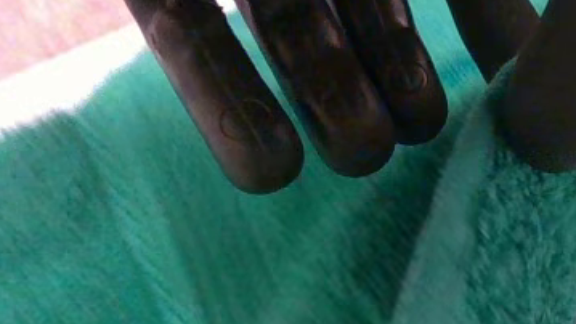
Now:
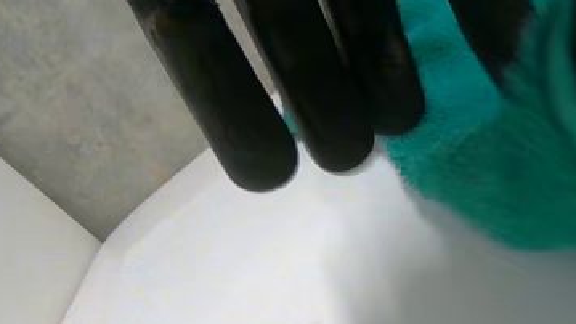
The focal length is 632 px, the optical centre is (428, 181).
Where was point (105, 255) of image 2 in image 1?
out of view
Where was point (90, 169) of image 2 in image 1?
out of view
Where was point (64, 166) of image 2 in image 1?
out of view
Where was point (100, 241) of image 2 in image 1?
out of view
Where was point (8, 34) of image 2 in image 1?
out of view
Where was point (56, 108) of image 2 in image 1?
out of view
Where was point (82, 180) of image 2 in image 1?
out of view
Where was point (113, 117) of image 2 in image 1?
out of view
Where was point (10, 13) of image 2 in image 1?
out of view
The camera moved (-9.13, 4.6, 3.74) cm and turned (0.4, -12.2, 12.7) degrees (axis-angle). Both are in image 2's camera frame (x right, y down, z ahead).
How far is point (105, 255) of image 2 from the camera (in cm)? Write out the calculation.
In image 1: out of view, so can't triangulate
Estimated depth ≈ 53.9 cm
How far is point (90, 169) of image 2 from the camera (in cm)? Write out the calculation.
In image 1: out of view, so can't triangulate
Estimated depth ≈ 60.3 cm
